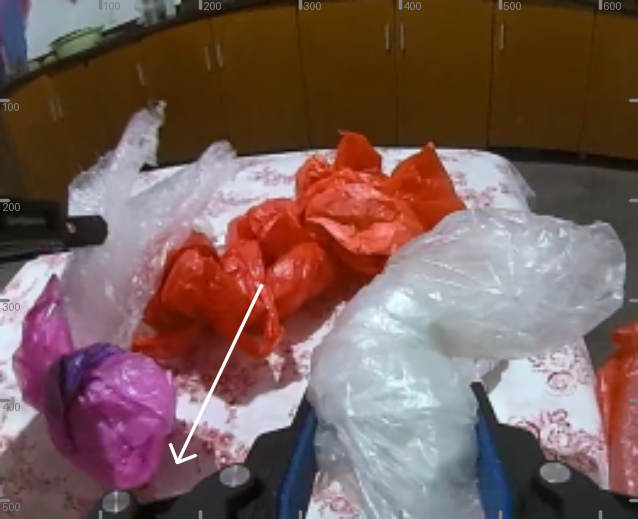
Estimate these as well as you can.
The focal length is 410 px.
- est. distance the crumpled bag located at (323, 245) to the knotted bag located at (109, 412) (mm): 163
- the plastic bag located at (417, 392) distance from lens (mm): 91
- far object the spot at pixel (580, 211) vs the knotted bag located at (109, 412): spot at pixel (580, 211)
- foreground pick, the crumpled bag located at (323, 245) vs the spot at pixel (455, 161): crumpled bag located at (323, 245)
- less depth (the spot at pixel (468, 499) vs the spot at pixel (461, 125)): spot at pixel (468, 499)
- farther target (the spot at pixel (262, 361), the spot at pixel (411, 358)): spot at pixel (262, 361)
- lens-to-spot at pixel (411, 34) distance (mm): 1401
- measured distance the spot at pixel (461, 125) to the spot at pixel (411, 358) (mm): 1676
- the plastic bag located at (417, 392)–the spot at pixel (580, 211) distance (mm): 1457
